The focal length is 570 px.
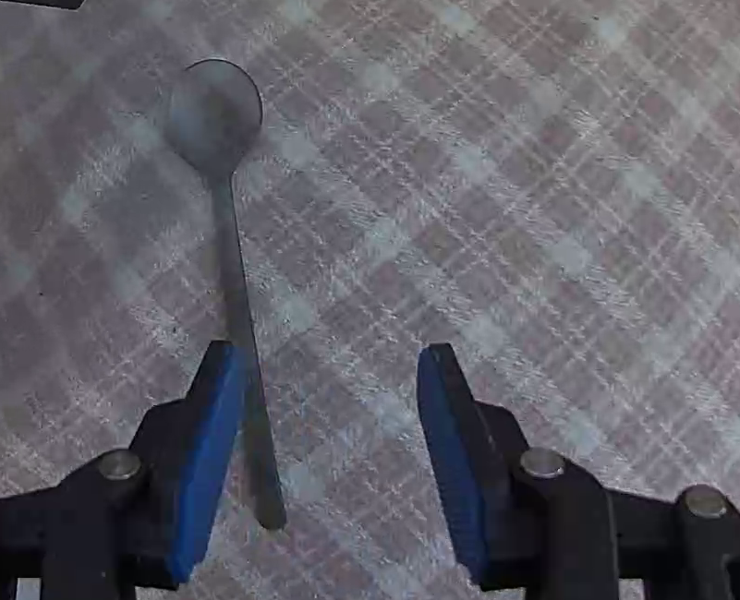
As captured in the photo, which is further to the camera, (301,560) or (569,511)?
(301,560)

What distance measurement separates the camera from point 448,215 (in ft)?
0.56

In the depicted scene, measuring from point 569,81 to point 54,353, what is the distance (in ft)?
0.65

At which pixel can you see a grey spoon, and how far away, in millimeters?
[226, 222], 176 millimeters

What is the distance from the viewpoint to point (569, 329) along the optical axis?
0.526 ft

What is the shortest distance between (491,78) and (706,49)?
0.290 ft

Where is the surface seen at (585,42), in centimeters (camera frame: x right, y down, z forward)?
(7.8, -8.7, 17.5)

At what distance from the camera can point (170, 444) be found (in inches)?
3.35

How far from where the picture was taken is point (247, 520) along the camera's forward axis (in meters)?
0.16

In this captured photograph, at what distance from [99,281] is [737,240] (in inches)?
8.39

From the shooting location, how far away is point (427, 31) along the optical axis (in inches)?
7.08

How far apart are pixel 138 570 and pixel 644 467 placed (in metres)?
0.14

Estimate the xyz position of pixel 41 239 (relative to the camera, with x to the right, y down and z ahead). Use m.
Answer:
(-0.119, -0.018, 0.181)

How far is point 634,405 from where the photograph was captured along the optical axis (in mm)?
155

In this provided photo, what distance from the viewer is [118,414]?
16.7 centimetres

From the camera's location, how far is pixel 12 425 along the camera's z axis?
0.17 metres

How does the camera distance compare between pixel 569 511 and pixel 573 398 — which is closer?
pixel 569 511
